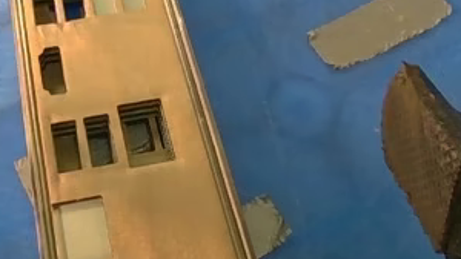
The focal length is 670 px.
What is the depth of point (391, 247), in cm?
16.8
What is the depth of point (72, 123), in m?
0.170
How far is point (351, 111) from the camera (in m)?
0.191
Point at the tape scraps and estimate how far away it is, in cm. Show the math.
Pixel: (377, 20)
Endpoints: (368, 1), (392, 48)
Size in the image = sqrt((392 - 368)**2 + (48 - 1)**2) = 53 px
Physical size ~ 1.7 cm
Distance = focal length * physical size / size in the image = 670 * 1.7 / 53 = 21.5 cm
